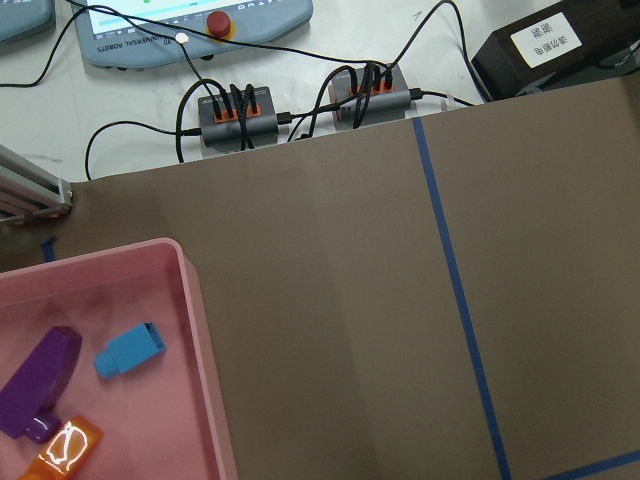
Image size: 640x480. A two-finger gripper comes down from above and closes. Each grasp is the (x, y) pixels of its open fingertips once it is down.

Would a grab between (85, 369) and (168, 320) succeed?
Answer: Yes

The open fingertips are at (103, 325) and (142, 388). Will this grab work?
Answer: Yes

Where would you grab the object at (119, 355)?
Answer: [[117, 327], [144, 375]]

